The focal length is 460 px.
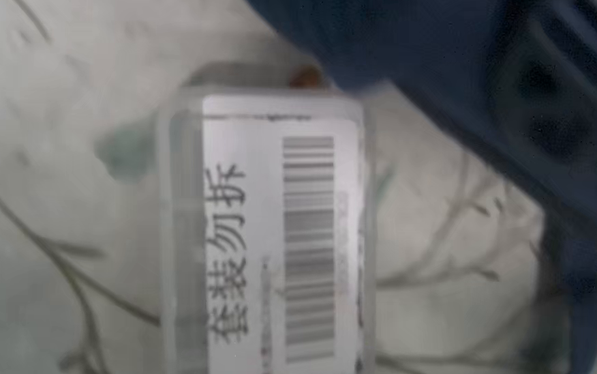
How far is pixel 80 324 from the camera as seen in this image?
89 mm

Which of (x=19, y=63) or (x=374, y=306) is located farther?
(x=374, y=306)

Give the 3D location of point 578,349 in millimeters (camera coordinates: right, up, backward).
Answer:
(77, -42, -133)

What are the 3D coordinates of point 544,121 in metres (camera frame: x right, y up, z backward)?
(0.033, 0.008, -0.065)

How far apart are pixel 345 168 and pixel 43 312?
0.064 m

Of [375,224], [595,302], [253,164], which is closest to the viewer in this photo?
[253,164]

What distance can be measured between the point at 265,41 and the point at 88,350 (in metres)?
0.070

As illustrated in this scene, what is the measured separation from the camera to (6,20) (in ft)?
0.265

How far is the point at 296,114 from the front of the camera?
82mm

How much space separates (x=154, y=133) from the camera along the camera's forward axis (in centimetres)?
9.1

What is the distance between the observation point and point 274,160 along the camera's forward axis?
80mm

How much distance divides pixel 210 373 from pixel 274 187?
32 millimetres

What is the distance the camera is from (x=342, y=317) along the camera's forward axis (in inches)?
3.45

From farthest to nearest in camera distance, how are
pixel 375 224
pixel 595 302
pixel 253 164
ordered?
pixel 595 302 → pixel 375 224 → pixel 253 164

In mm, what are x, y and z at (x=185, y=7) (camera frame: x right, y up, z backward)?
(-23, 34, -91)

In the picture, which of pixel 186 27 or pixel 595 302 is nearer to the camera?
pixel 186 27

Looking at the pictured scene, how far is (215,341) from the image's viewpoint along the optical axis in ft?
0.255

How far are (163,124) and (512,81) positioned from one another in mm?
61

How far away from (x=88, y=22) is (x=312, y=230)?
56mm

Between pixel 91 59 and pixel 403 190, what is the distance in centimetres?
7.4

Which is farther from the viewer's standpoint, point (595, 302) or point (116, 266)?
point (595, 302)

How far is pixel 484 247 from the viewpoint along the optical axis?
0.396ft

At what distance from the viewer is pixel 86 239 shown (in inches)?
3.46
